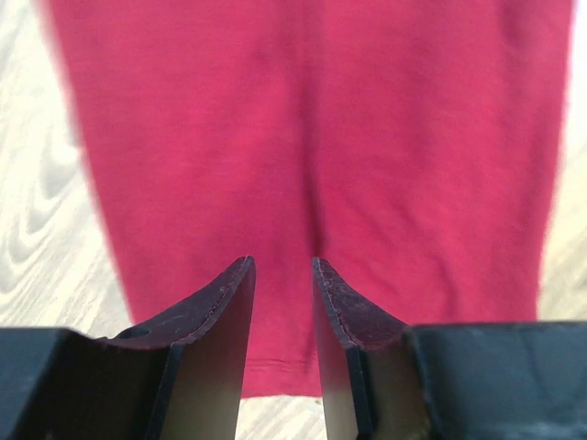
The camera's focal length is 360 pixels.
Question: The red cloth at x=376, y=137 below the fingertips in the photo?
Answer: no

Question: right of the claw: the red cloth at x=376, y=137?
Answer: yes

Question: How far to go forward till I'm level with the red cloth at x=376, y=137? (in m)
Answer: 0.07 m

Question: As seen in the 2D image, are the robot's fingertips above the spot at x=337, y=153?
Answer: no

